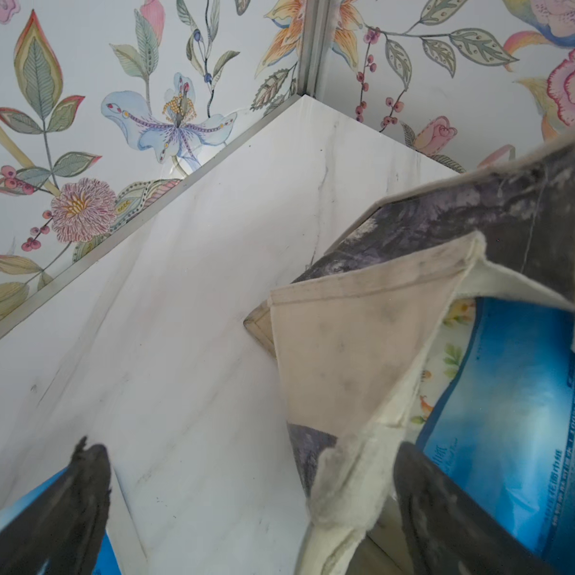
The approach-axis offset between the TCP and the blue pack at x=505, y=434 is 0.047 metres.
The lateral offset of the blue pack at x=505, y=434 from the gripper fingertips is 0.123 metres right.
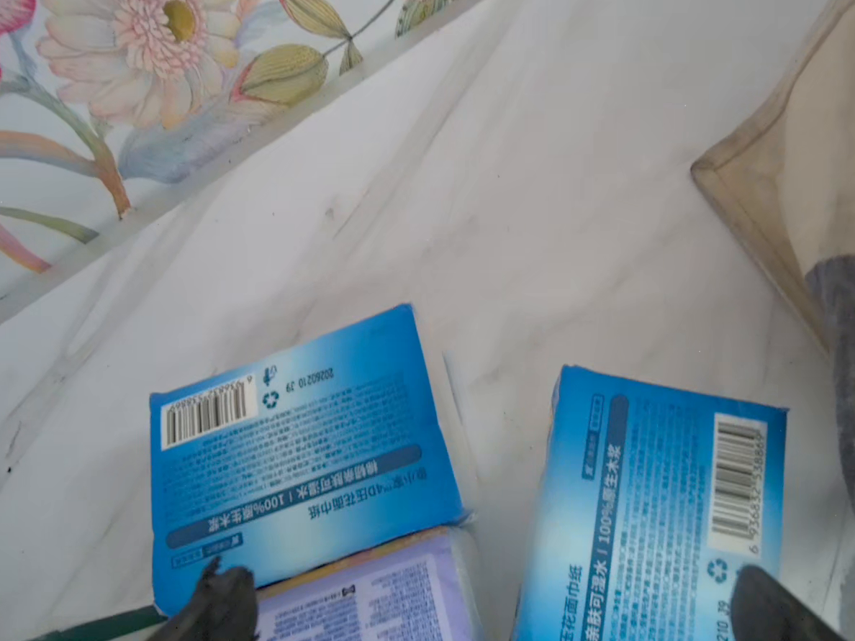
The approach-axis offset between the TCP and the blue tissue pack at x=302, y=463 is 0.094 metres.
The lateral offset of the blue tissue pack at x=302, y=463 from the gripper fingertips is 0.081 metres left.
